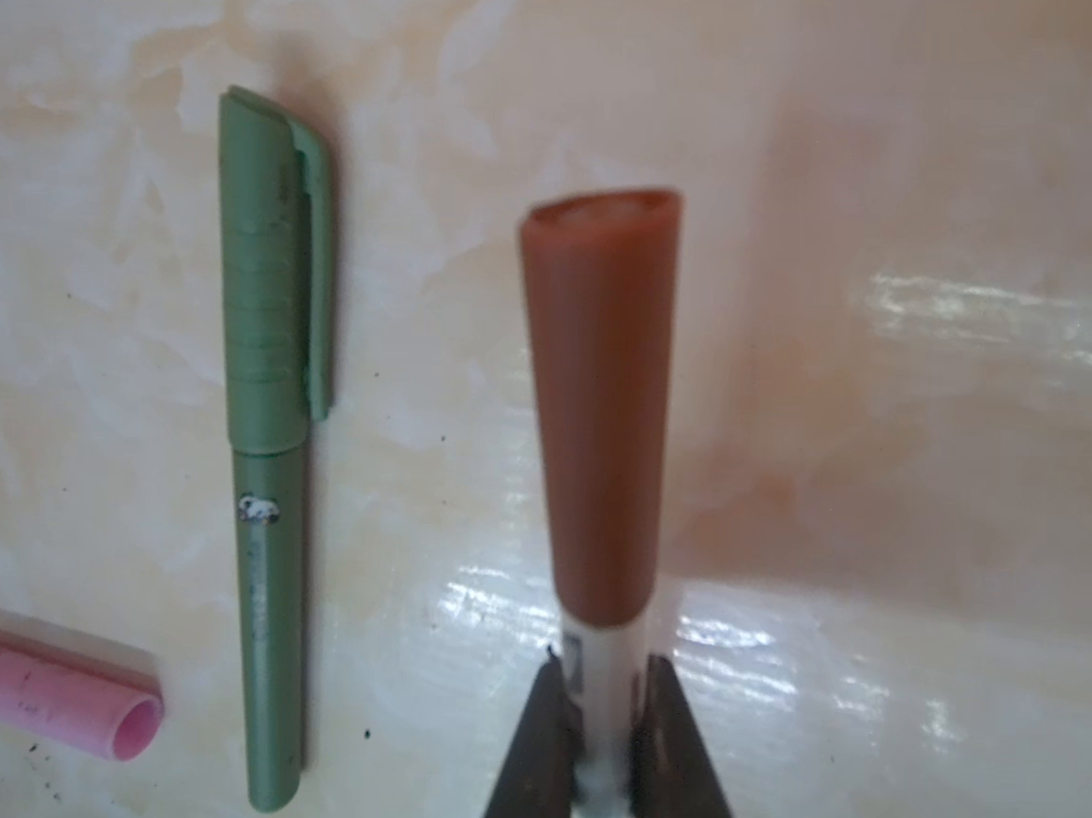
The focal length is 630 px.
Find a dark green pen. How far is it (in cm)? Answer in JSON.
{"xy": [273, 154], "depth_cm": 10.3}
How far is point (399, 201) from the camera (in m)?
0.111
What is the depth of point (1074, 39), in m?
0.082
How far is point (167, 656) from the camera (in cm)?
14.8
